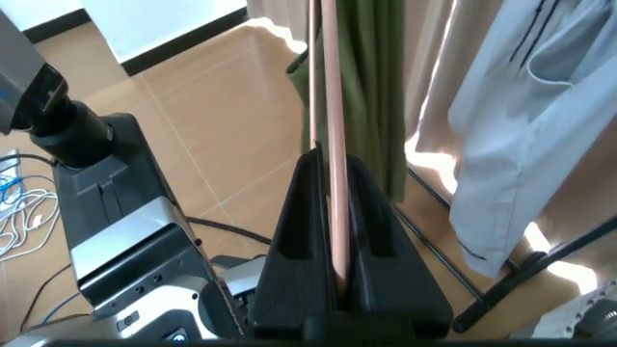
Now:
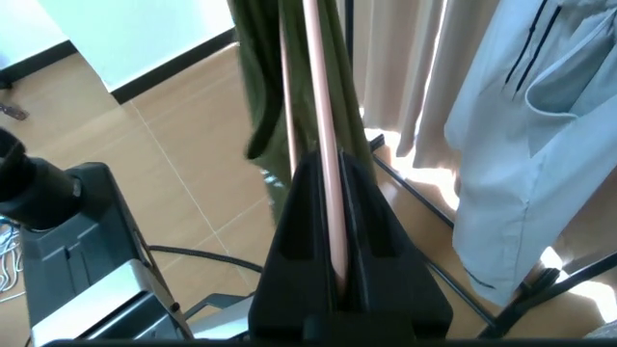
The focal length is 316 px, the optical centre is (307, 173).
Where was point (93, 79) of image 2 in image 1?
[102, 50]
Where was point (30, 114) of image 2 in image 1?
hidden
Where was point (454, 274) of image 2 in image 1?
[448, 253]
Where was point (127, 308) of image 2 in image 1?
[156, 239]
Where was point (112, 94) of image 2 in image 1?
[122, 66]
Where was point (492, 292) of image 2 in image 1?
[483, 264]
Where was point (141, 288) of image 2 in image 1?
[169, 221]
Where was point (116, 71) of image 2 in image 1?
[127, 43]
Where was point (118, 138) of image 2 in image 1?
[126, 109]
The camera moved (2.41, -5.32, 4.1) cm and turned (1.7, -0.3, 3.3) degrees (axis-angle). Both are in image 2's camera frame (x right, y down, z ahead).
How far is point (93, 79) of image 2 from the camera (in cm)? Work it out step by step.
In image 1: (102, 50)
Lens distortion: small
With the camera's turn undone = (102, 50) rotated by (-1.7, 0.3, -3.3) degrees = (100, 73)
Parallax in x = 100 - 93 = 7 px, too small to triangulate
Depth by eye ≈ 199.6 cm
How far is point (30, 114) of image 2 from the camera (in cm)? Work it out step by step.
In image 1: hidden, so can't triangulate
Depth by eye ≈ 191.6 cm
